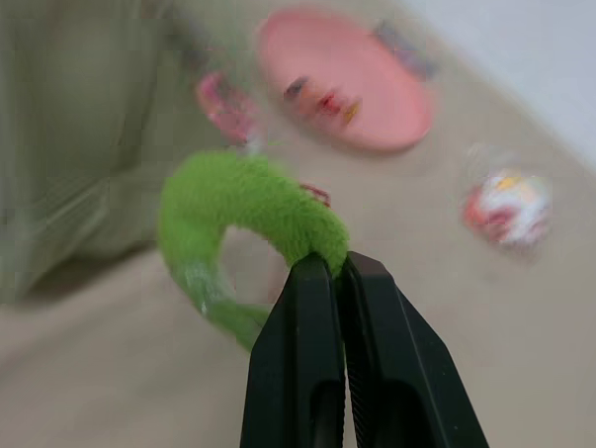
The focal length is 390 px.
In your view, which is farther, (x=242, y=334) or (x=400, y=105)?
(x=400, y=105)

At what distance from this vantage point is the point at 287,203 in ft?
0.304

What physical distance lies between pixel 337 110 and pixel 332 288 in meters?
0.335

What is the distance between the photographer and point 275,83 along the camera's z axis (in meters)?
0.366

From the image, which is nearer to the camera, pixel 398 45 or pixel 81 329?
pixel 81 329

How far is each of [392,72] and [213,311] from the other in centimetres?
43.4

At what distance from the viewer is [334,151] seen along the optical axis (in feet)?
1.157

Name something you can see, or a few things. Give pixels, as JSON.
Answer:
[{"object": "fuzzy ring", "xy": [242, 200]}]

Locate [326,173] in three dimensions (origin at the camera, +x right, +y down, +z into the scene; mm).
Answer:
(24, -43, 333)

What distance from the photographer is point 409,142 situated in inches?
15.89

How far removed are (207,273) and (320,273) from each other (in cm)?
4.9

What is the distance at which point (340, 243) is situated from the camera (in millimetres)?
89

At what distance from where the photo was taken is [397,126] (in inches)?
16.16

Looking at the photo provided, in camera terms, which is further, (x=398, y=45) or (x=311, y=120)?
(x=398, y=45)

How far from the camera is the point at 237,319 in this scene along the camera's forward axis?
0.108 m

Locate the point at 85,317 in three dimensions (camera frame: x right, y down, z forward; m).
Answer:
(-0.110, 0.049, 0.198)

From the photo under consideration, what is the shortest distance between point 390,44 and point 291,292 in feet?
1.907

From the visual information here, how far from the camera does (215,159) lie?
103 mm
